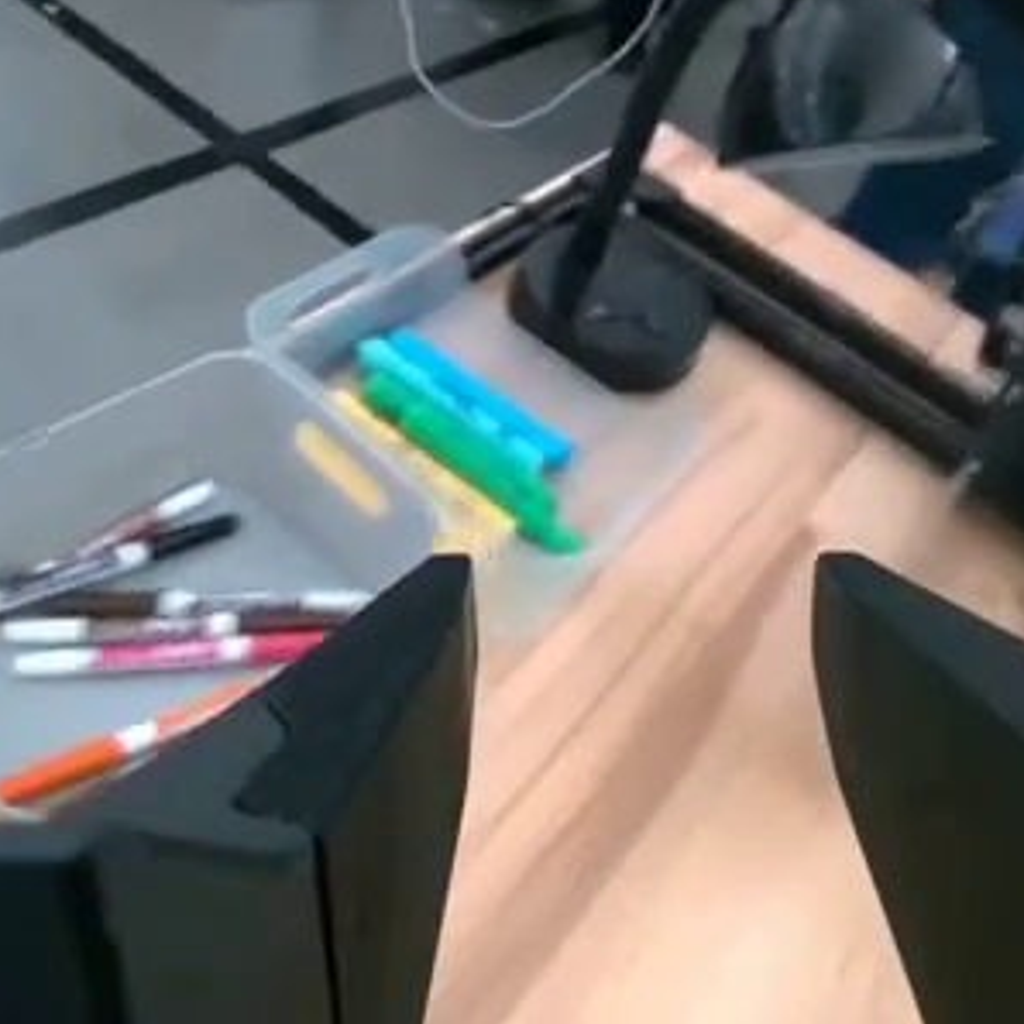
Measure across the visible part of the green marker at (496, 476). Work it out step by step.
Real size: about 14.5 cm
Opposite edges: (373, 372), (580, 547)
Apparent size = sqrt((580 - 373)^2 + (547 - 372)^2) = 271 px
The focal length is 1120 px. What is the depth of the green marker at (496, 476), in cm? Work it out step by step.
Distance from the camera = focal length * real size / apparent size = 1120 * 14.5 / 271 = 59.9 cm
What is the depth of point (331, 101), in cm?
240.0
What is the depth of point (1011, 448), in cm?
69.3
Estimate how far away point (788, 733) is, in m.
0.533
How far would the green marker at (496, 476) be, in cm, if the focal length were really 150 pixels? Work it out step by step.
Distance from the camera = focal length * real size / apparent size = 150 * 14.5 / 271 = 8.0 cm
